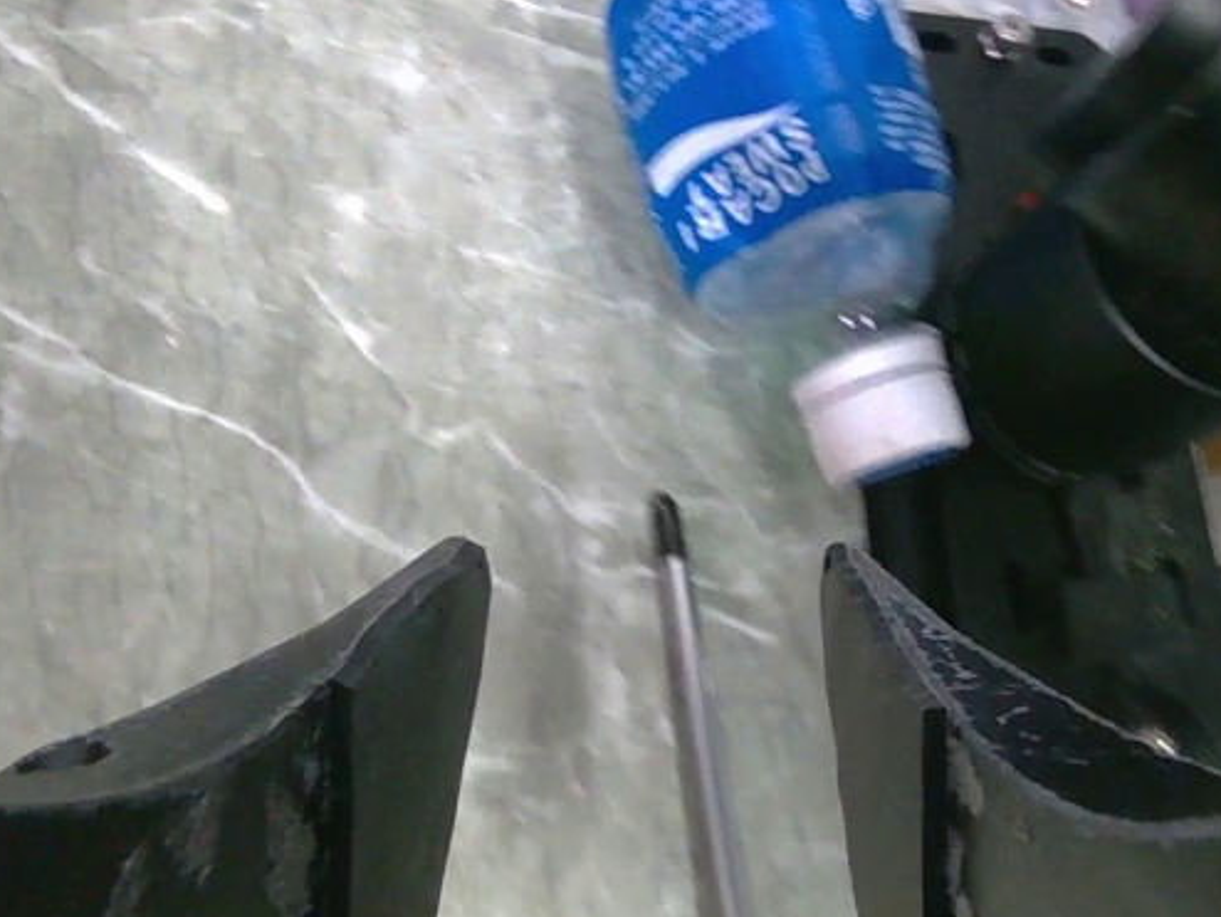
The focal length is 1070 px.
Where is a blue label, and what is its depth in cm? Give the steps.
Position in the image: (767, 65)
Opposite edges: (629, 125), (906, 24)
Span in the image = sqrt((906 - 629)**2 + (125 - 24)**2) = 295 px
Real span ~ 5.9 cm
Depth = focal length * real span / span in the image = 1070 * 5.9 / 295 = 21.4 cm
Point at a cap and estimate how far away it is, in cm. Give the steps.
Position in the image: (878, 399)
Opposite edges: (810, 430), (953, 383)
Span in the image = sqrt((953 - 810)**2 + (430 - 383)**2) = 151 px
Real span ~ 3.0 cm
Depth = focal length * real span / span in the image = 1070 * 3.0 / 151 = 21.3 cm
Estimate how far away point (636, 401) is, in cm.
23.7
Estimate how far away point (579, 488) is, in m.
0.23
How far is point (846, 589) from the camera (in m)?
0.12
